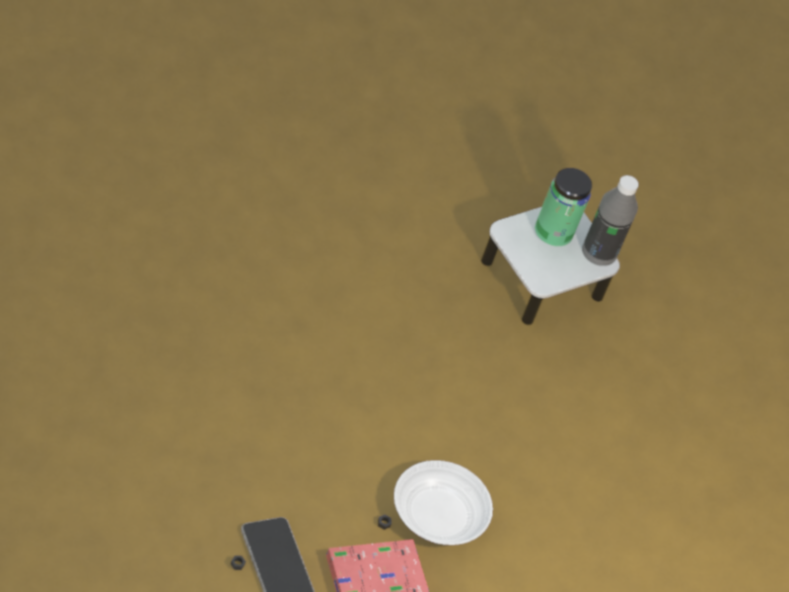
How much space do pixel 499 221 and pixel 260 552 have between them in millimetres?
748

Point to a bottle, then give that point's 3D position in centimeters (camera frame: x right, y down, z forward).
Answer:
(611, 223), at (34.9, -11.6, 441.8)

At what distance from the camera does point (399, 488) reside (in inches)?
165.49

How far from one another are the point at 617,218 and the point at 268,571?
0.828m

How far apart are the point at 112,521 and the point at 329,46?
1.089 meters

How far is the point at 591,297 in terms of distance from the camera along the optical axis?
14.978 feet

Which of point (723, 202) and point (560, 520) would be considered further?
point (723, 202)

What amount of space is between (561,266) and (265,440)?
23.32 inches

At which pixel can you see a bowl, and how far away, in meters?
[443,502], 4.233 meters

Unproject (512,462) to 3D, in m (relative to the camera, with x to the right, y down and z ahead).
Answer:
(0.185, 0.260, 4.316)

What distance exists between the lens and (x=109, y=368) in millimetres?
4259

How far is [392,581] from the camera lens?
4.100 metres

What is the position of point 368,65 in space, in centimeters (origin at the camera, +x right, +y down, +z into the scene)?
(-4.5, -40.0, 478.7)

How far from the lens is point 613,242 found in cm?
445.2

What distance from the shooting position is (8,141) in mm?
4501

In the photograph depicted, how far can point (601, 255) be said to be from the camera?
447.8 centimetres

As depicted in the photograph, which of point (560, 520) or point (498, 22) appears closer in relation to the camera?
point (560, 520)

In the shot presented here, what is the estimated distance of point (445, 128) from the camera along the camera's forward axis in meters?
4.733

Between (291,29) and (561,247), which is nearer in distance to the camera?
(561,247)
